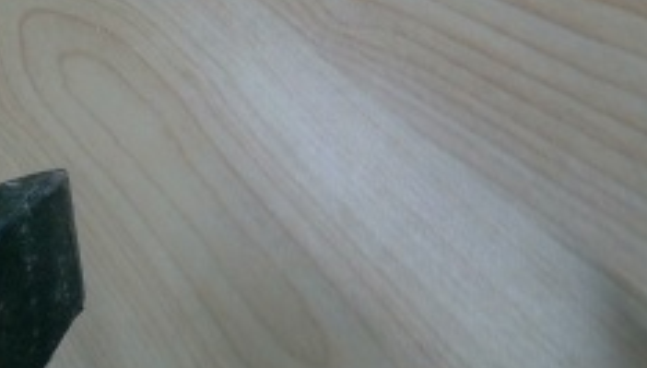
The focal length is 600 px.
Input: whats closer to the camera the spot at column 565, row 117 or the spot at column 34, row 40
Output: the spot at column 565, row 117
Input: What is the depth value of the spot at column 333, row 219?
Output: approximately 12.3 cm
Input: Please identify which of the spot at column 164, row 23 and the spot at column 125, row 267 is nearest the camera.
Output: the spot at column 125, row 267
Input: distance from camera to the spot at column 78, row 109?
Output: approximately 14.6 cm
